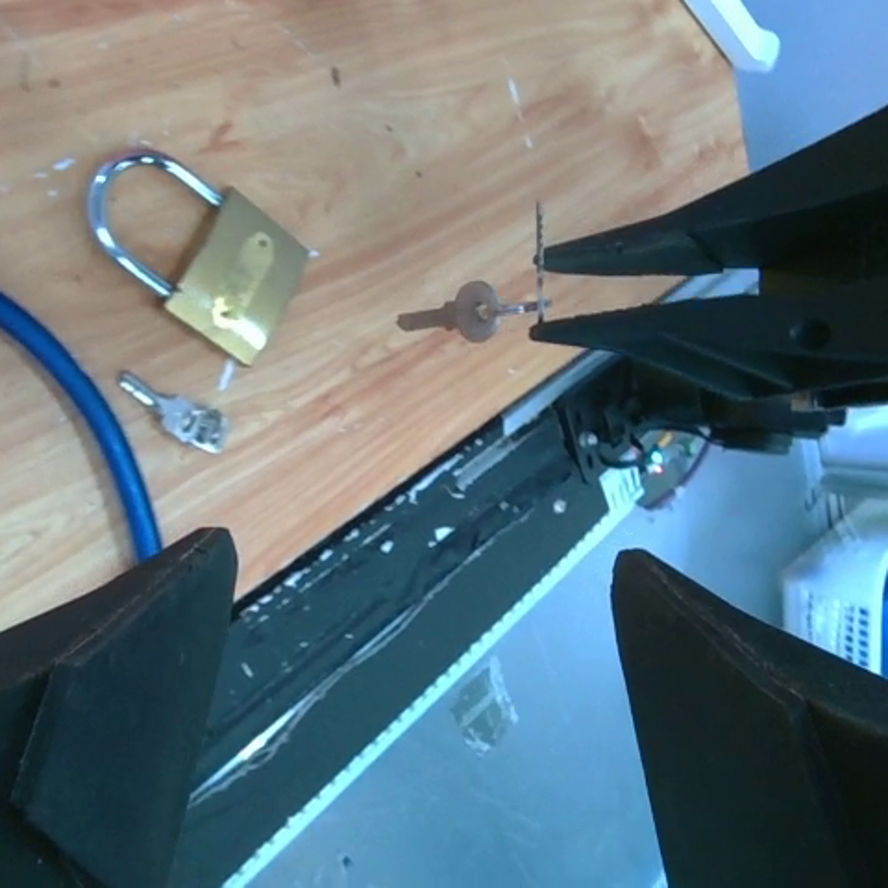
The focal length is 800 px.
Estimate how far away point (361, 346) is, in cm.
43.5
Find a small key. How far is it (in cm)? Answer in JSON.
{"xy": [193, 424], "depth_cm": 36.7}
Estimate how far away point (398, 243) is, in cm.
44.7
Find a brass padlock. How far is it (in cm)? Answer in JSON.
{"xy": [237, 287], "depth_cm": 36.5}
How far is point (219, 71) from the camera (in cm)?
36.7
